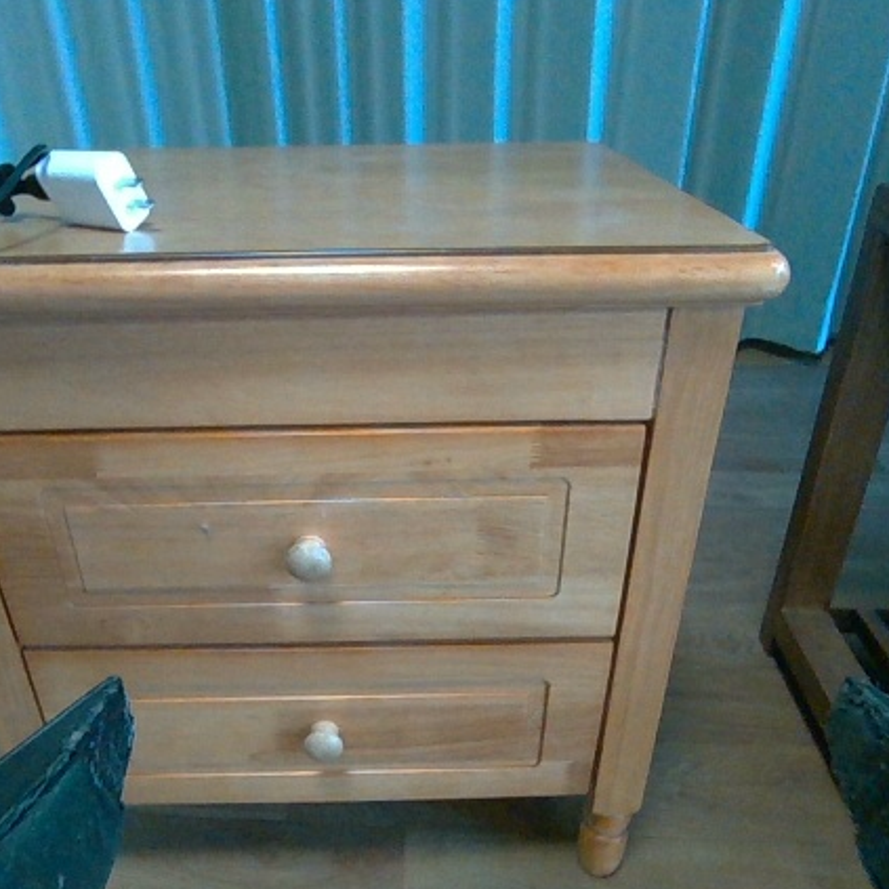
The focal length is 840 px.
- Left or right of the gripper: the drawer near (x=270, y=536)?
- Left
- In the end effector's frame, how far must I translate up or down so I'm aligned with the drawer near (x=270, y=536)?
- Down: 0.183 m
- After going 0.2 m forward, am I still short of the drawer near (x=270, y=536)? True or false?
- True
